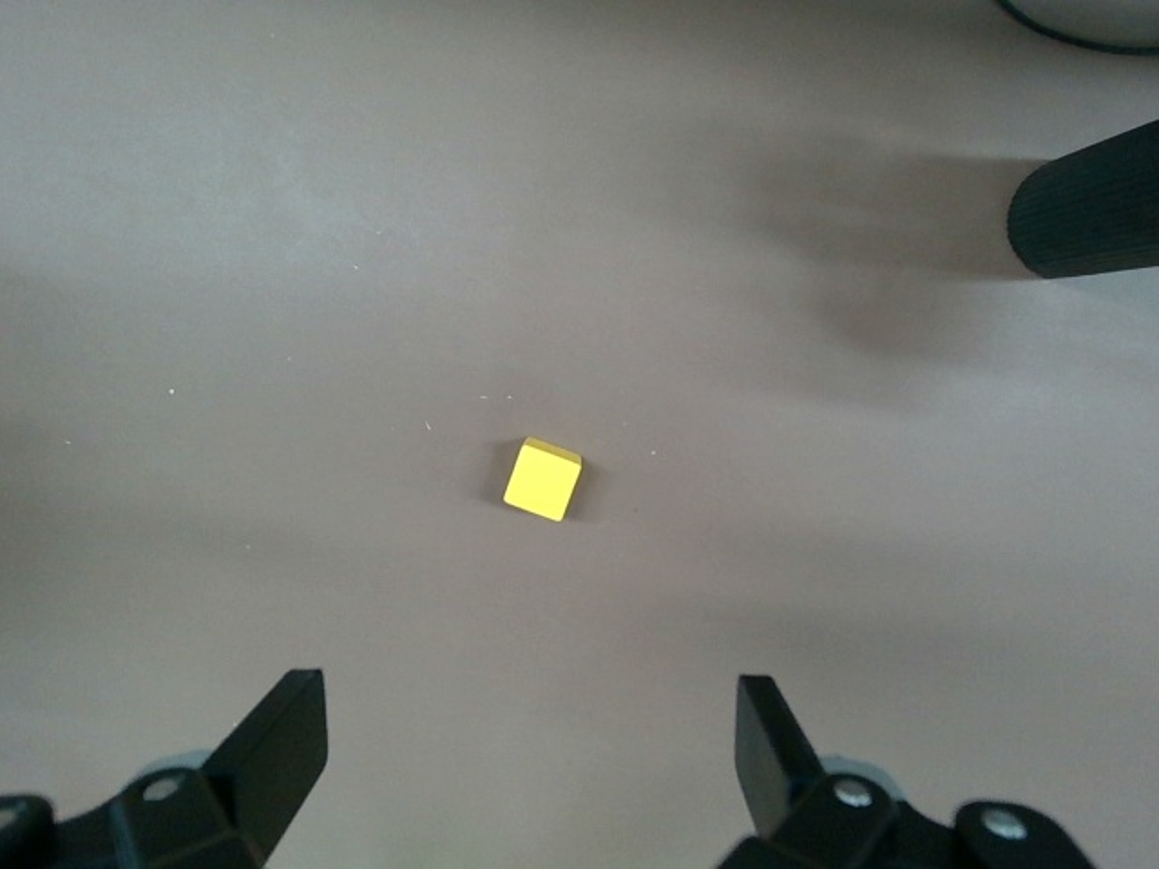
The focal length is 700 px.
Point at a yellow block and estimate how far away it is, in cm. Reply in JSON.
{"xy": [545, 475], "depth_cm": 55.5}
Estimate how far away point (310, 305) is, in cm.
58.2
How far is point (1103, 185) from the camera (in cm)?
43.9
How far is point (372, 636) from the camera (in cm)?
62.6
